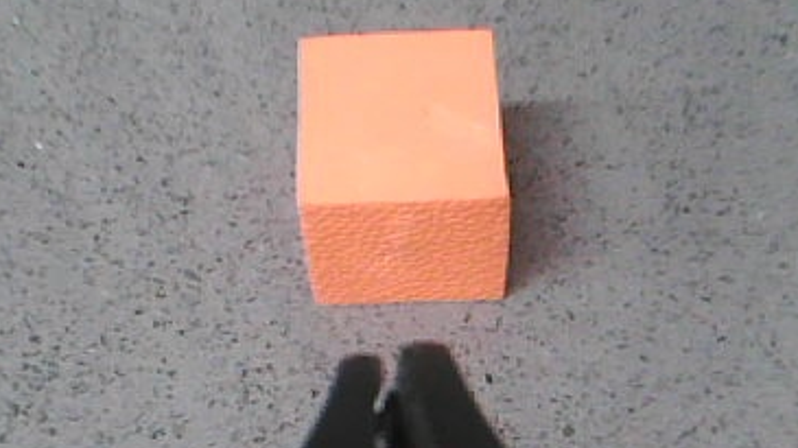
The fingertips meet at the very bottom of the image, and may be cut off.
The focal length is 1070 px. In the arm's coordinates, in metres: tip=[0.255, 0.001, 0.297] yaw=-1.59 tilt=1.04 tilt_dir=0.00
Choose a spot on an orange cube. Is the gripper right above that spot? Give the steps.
Orange cube: at (399, 167)
Going straight down, the gripper lands: below the picture
Offset right in the picture ~ -0.008 m
Offset up in the picture ~ 0.133 m
Picture right, in the arm's axes = (cos(yaw), sin(yaw)) = (cos(-1.59), sin(-1.59)) = (-0.019, -1.000)
Picture up, in the arm's axes = (-sin(yaw), cos(yaw)) = (1.000, -0.019)
Move = offset right * picture right + offset up * picture up = -0.008 * (-0.019, -1.000) + 0.133 * (1.000, -0.019) = (0.133, 0.005) m
Target = tip + move = (0.255, 0.001) + (0.133, 0.005) = (0.388, 0.006) m
Length of the move = sqrt(0.133**2 + 0.005**2) = 0.133 m
Lined up (within 0.02 m)? 0.133 >= 0.02, so no
